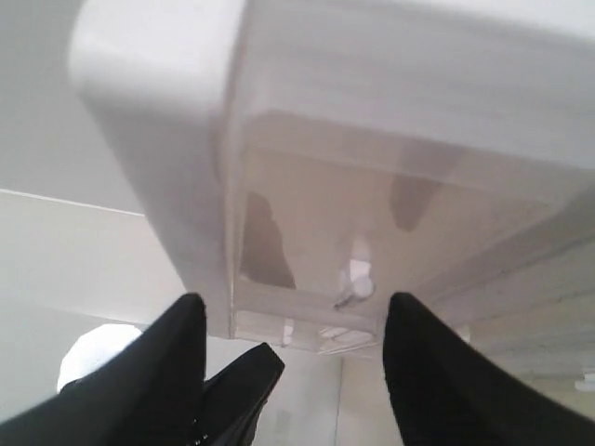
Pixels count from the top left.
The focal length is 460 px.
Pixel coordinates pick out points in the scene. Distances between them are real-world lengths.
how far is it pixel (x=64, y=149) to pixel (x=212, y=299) Around 63.0cm.
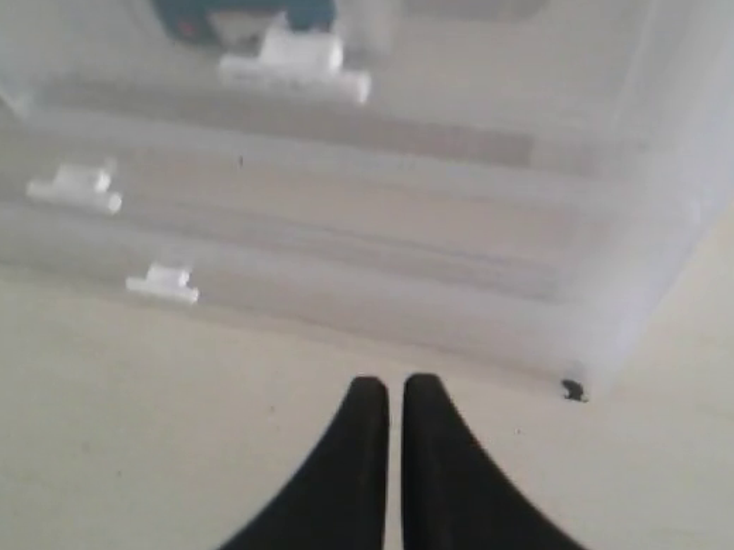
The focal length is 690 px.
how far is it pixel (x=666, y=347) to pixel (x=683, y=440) Around 3.6cm.
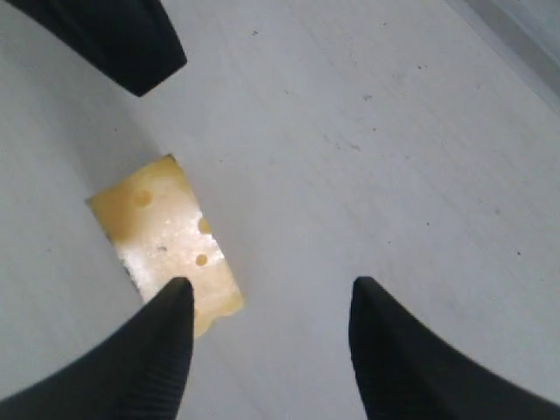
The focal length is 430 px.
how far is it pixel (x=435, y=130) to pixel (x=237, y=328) Around 13.2cm.
